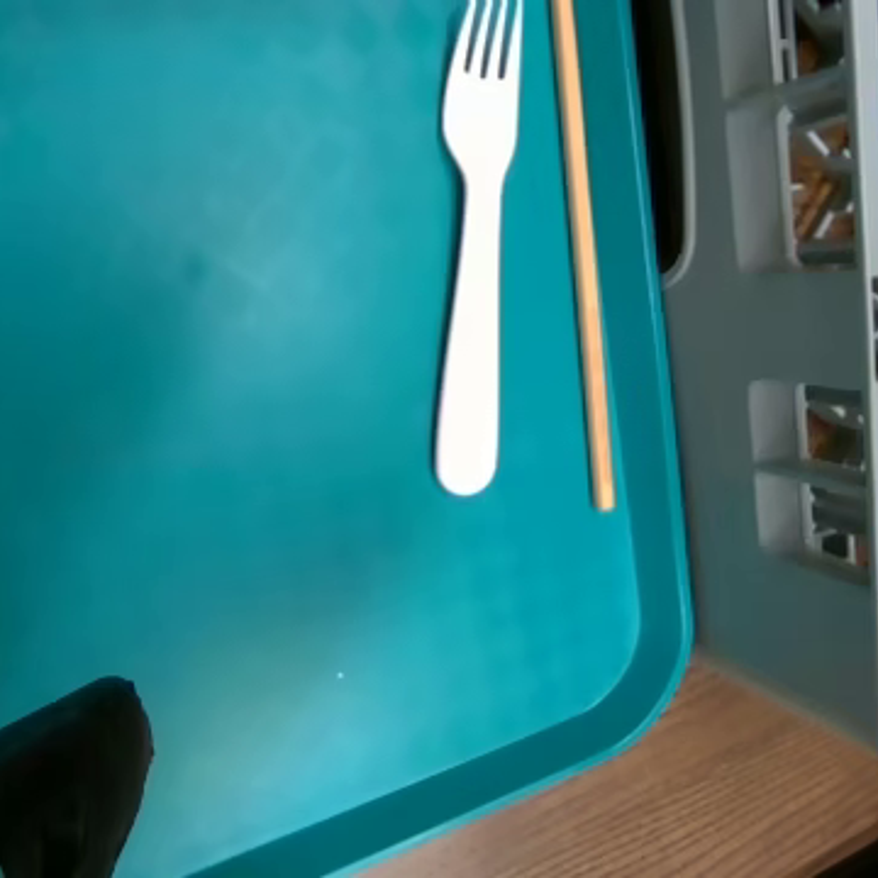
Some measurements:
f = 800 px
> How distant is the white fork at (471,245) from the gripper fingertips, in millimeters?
I'd put it at 194 mm.
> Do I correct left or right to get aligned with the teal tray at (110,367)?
My answer: left.
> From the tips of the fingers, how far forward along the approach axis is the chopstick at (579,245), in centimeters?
I'd say 21.0 cm.
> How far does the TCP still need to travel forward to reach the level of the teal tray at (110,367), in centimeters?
Something like 14.3 cm.
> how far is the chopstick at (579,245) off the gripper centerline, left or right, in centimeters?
Maybe 1.9 cm right.
